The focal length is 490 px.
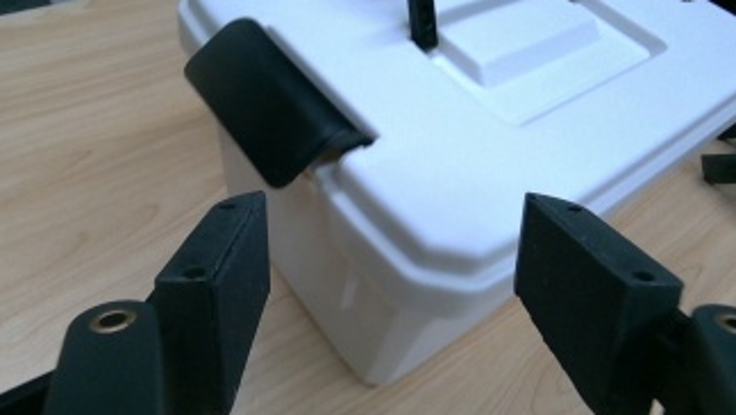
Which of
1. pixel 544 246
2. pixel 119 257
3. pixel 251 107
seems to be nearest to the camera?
pixel 544 246

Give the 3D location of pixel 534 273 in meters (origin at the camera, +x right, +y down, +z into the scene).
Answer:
(0.031, 0.012, 0.094)

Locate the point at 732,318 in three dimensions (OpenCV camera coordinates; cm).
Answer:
(4.8, 1.5, 6.6)

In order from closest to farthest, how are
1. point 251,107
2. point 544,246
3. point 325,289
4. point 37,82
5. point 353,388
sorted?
point 544,246
point 251,107
point 325,289
point 353,388
point 37,82

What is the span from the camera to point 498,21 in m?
0.21

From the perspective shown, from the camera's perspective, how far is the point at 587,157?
0.17m

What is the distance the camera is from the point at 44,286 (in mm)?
256

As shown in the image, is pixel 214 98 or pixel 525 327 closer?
pixel 214 98

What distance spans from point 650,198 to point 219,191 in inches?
12.45

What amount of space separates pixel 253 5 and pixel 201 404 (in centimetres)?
15.7

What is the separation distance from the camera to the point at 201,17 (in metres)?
0.19

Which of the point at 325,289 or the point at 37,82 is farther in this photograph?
the point at 37,82

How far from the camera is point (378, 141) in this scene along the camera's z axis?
159mm

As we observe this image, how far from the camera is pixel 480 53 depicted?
19.5cm

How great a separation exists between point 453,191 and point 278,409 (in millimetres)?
154

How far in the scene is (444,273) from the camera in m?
0.15

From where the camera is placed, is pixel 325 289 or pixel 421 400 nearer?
pixel 325 289

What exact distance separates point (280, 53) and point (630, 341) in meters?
0.14

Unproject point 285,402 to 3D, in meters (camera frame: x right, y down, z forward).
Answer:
(-0.041, 0.097, 0.244)

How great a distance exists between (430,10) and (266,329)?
17.9 cm

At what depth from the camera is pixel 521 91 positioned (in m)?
0.20

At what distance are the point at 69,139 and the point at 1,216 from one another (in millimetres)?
67

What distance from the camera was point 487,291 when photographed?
0.15 metres
